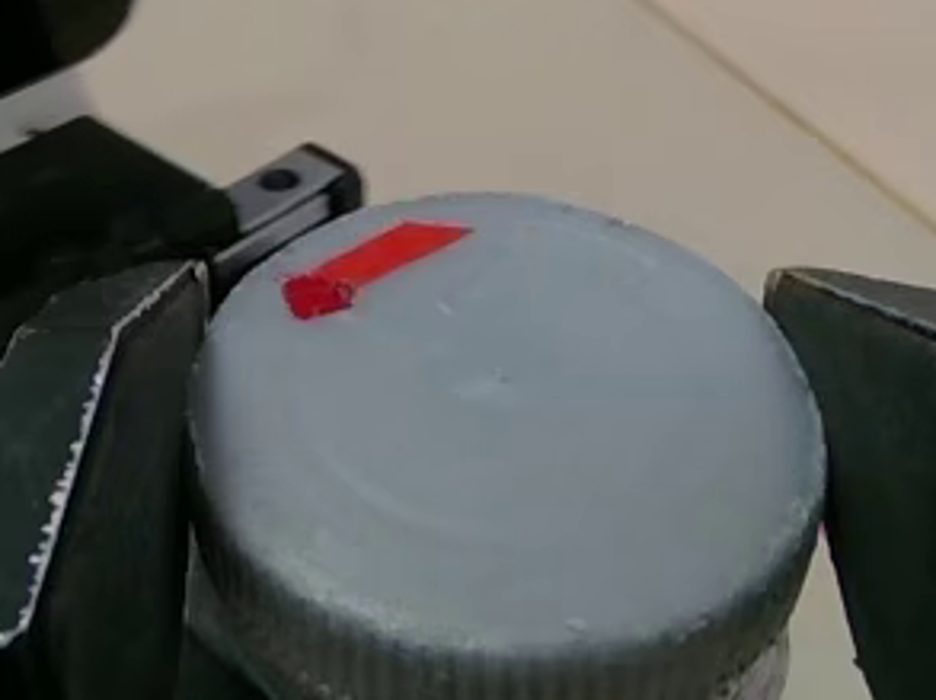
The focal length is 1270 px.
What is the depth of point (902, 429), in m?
0.083
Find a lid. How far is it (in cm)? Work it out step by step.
Location: (503, 452)
Edges: (199, 469), (822, 469)
Span in the image = 822 - 199 = 623 px
True span ≈ 4.3 cm
Depth = focal length × true span / span in the image = 1270 × 4.3 / 623 = 8.8 cm
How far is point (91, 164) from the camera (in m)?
0.158
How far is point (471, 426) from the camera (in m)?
0.087
